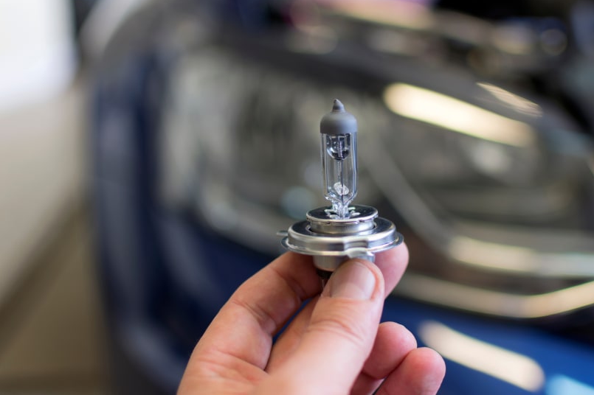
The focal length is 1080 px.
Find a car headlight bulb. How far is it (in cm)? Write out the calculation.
Pixel: (342, 216)
Edges: (337, 99), (340, 263)
Apparent size = √((340 - 337)² + (263 - 99)²) = 164 px
True size ≈ 6.0 cm
Depth = focal length × true size / apparent size = 1080 × 6.0 / 164 = 39.5 cm
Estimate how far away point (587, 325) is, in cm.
58.0
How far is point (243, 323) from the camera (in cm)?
43.5
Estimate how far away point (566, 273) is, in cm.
59.4
